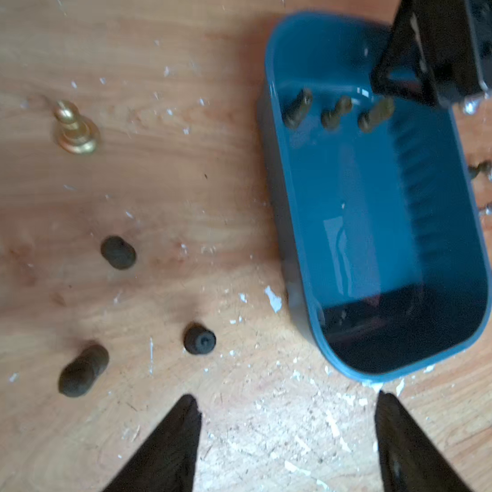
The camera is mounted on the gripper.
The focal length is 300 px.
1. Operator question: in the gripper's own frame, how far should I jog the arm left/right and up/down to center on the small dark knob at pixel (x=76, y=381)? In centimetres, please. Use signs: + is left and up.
(+9.7, -3.2)
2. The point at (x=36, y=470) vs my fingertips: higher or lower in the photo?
lower
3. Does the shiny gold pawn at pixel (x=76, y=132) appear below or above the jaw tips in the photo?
above
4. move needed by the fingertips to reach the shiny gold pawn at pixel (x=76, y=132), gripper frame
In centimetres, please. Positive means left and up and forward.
(+12.9, +5.8, +13.5)
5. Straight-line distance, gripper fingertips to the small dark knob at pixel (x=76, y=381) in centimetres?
10.8
